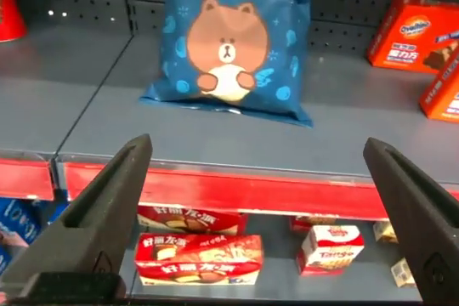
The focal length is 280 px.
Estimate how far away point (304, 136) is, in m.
0.303
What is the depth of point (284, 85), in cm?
28.0
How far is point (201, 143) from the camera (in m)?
0.279
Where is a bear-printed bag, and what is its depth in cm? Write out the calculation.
Location: (233, 48)
Opposite edges: (161, 63), (303, 63)
Span in the image = 303 - 161 = 142 px
Actual span ≈ 14.5 cm
Distance = focal length * actual span / span in the image = 280 * 14.5 / 142 = 28.6 cm
